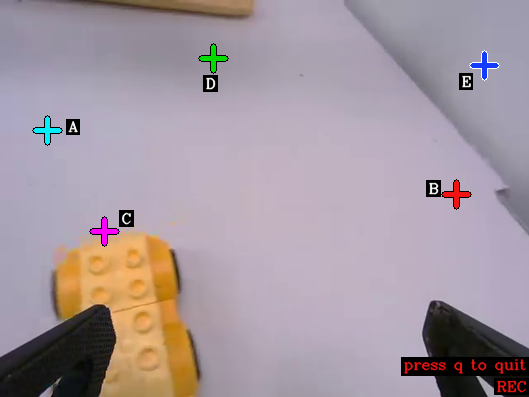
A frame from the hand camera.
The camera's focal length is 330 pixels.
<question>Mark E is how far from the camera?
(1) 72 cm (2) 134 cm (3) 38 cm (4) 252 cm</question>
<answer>(3) 38 cm</answer>
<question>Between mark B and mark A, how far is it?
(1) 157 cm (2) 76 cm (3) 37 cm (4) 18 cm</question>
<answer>(3) 37 cm</answer>
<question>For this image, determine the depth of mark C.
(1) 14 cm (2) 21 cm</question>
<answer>(2) 21 cm</answer>
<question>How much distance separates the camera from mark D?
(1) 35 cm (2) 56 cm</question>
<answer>(1) 35 cm</answer>
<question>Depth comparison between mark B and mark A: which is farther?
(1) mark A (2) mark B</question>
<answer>(2) mark B</answer>
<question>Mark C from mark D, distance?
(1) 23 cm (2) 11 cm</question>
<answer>(1) 23 cm</answer>
